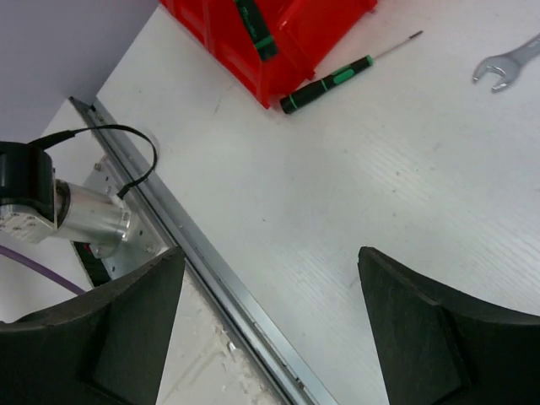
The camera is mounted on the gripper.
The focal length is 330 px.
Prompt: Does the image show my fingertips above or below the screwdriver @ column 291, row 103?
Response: below

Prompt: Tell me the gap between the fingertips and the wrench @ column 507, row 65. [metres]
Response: about 0.25 m

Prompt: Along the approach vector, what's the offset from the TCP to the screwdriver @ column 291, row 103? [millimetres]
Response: about 220 mm

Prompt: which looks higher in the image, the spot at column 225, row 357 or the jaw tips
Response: the jaw tips

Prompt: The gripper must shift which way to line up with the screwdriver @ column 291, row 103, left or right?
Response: right

